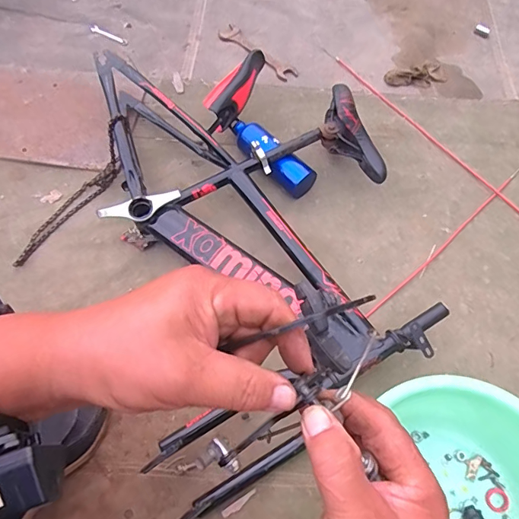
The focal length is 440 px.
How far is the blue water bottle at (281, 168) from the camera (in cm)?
94.7
